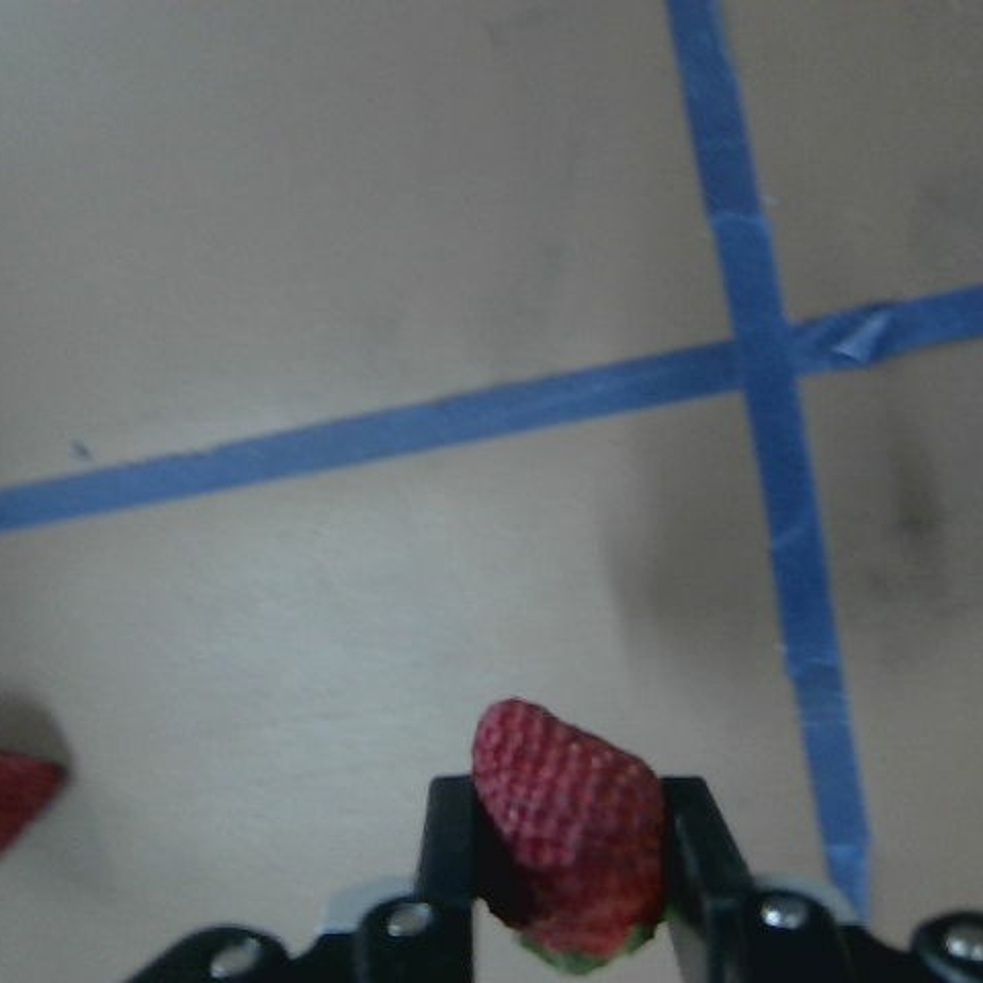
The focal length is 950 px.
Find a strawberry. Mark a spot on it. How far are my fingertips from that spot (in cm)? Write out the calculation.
Where the fingertips would meet: at (569, 837), depth ≈ 16.0 cm
Strawberry: at (572, 803), depth ≈ 14.0 cm
Ahead = object depth - fingertip depth = 14.0 - 16.0 = -2.0 cm
Right of the fingertips ≈ -0.1 cm
Down from the fingertips ≈ -1.2 cm
Distance = sqrt(ahead^2 + right^2 + down^2) = sqrt((-2.0)^2 + (-0.1)^2 + (-1.2)^2) = 2.3 cm
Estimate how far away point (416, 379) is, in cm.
19.4
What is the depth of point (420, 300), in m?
0.191
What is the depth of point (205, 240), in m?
0.197
